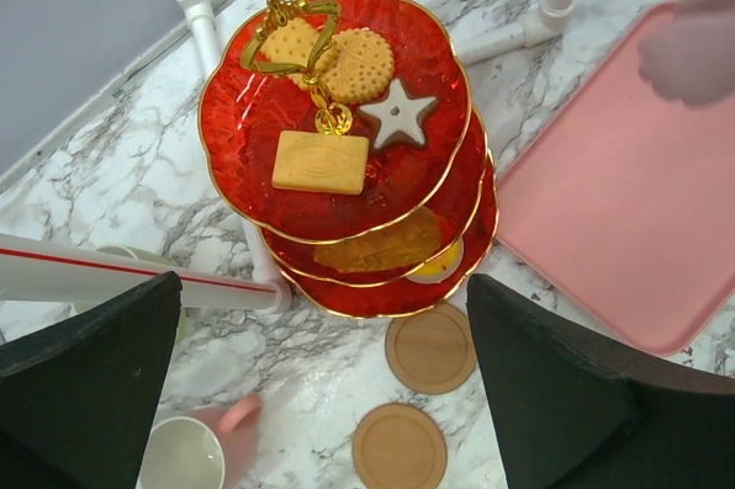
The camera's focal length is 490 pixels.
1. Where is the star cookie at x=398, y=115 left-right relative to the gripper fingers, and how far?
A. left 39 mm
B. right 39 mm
B.
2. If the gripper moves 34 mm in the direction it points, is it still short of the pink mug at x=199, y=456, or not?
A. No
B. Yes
B.
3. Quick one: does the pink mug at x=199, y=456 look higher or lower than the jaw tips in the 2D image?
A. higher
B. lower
B.
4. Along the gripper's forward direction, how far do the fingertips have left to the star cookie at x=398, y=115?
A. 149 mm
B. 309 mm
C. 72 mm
A.
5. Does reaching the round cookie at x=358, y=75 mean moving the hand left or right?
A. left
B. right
B.
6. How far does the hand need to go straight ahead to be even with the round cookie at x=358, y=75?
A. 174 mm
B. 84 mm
A.
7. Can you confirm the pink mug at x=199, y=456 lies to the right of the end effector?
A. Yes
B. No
B.
